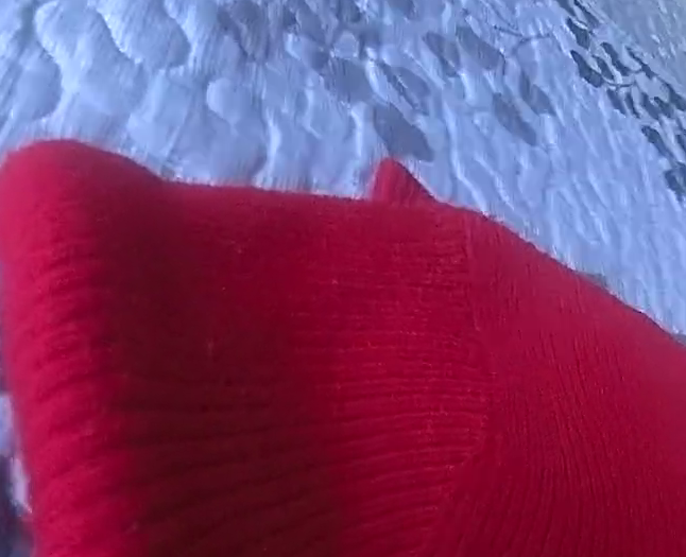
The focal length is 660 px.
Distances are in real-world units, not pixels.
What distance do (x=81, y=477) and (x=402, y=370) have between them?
74 mm

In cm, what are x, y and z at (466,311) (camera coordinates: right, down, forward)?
(3.1, 0.8, 16.3)

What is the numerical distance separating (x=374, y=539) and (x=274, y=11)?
6.42 inches

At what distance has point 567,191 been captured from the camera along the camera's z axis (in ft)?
0.878

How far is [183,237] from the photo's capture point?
115mm

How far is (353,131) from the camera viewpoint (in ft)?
0.637

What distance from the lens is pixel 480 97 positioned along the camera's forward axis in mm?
256

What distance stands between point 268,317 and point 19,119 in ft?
0.240

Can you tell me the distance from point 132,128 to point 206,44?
1.62 inches

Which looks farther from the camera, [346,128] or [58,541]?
[346,128]

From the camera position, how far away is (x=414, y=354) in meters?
0.141

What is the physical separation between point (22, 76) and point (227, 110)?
53mm

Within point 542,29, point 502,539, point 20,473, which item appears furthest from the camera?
point 542,29

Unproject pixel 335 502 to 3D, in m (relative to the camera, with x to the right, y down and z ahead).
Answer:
(-0.001, 0.038, 0.107)

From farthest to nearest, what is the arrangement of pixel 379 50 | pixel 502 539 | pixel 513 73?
pixel 513 73
pixel 379 50
pixel 502 539

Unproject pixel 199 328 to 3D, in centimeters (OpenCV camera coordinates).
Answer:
(-2.4, 0.8, 10.6)

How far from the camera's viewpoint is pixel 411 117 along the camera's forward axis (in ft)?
0.715

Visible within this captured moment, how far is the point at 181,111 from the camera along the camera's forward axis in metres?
0.157

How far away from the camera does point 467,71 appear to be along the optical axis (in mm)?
259

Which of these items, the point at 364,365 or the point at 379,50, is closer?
the point at 364,365

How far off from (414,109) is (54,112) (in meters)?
0.124

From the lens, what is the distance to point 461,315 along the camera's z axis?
16.1 cm

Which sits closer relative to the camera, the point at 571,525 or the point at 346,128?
the point at 571,525
